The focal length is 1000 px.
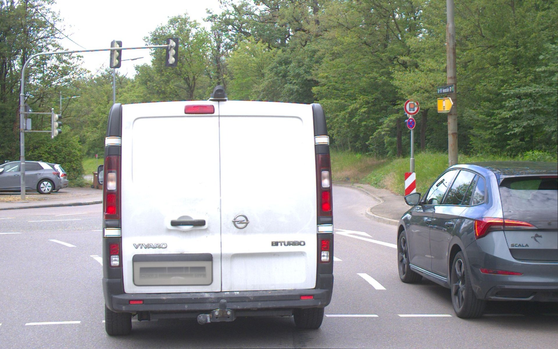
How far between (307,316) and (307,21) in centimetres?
6314

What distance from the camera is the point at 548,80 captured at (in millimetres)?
30851

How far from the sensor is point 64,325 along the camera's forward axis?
9.07 metres

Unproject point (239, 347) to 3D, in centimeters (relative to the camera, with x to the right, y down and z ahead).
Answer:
(-29, 139, 791)

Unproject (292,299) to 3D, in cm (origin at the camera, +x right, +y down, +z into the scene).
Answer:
(12, 96, 753)

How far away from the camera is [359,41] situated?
181 feet

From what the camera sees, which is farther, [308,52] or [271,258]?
[308,52]

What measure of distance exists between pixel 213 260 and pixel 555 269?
2882 mm

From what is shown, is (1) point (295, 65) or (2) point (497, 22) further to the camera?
(1) point (295, 65)

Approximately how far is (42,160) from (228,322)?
39.7m

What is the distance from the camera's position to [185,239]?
24.3ft

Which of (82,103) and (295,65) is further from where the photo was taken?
(295,65)

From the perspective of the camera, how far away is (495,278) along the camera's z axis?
8.46 metres

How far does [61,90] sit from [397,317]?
4859 centimetres

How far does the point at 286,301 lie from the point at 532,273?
2200 millimetres

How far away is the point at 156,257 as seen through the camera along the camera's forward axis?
7396mm

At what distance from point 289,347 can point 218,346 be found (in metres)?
0.57

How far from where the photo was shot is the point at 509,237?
8392 mm

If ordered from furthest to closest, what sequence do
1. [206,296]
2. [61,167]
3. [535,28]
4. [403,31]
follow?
[403,31] → [61,167] → [535,28] → [206,296]

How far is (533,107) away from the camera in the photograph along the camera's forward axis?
32.7 meters

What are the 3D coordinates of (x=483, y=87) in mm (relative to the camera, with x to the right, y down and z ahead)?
(6555, -2620, 31613)

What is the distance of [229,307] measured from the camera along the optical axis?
7380mm

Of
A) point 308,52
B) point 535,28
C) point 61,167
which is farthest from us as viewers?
point 308,52
